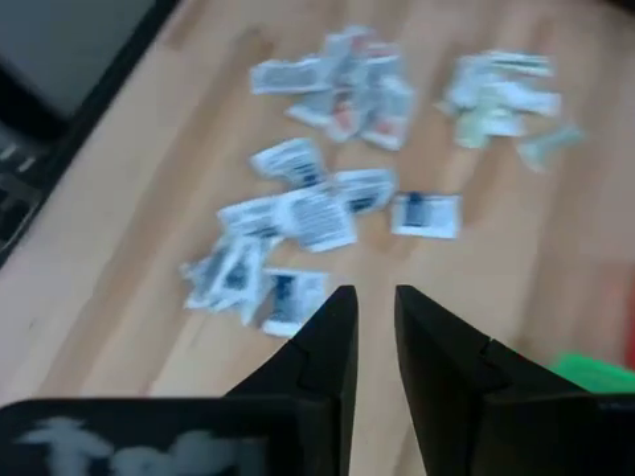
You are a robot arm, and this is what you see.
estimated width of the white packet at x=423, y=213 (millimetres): 34
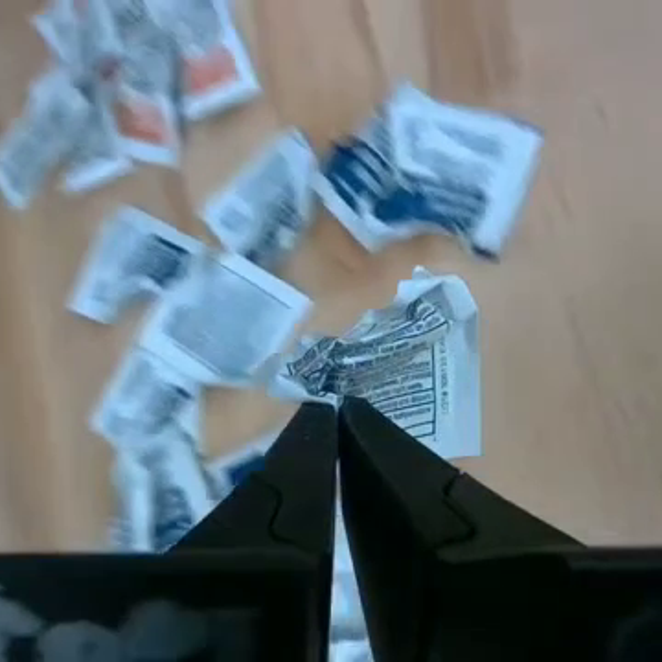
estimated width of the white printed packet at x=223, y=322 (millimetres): 48
